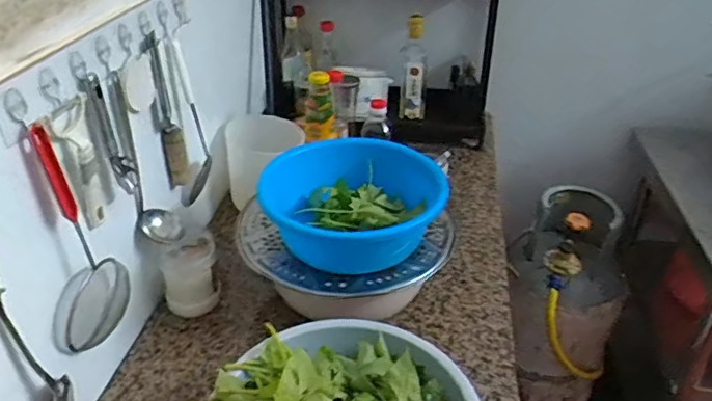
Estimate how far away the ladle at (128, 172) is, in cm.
83.8
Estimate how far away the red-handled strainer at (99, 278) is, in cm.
70.4
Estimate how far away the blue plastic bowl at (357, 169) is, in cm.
85.7
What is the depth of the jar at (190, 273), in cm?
92.7
